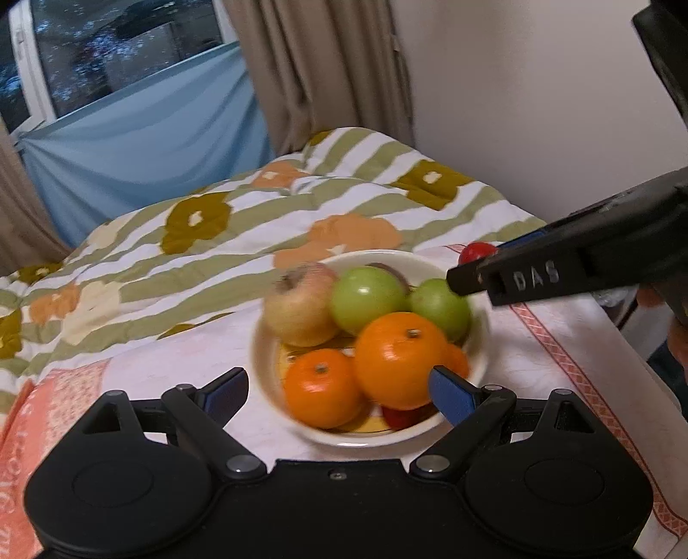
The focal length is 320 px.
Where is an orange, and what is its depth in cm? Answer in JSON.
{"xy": [323, 394], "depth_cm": 19.9}
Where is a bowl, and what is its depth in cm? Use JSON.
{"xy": [271, 357], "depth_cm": 26.9}
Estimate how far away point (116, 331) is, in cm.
64.7
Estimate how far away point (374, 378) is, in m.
0.179
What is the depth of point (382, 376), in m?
0.176
